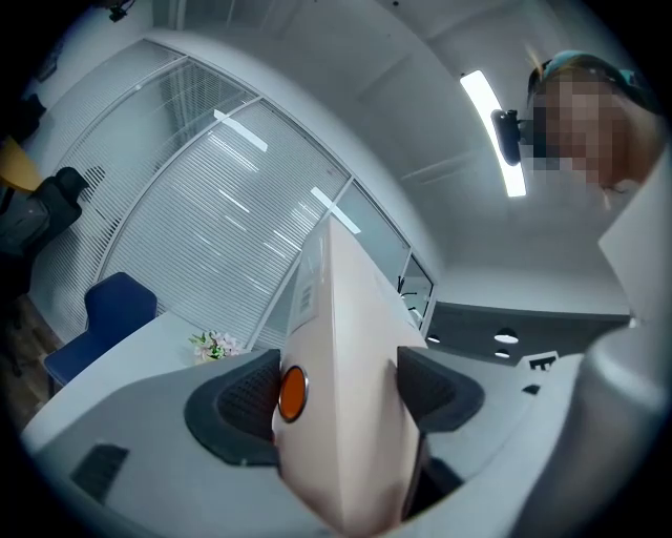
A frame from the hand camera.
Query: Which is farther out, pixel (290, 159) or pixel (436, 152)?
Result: pixel (436, 152)
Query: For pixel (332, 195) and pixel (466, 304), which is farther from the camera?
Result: pixel (466, 304)
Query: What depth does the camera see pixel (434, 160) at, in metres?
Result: 1.68
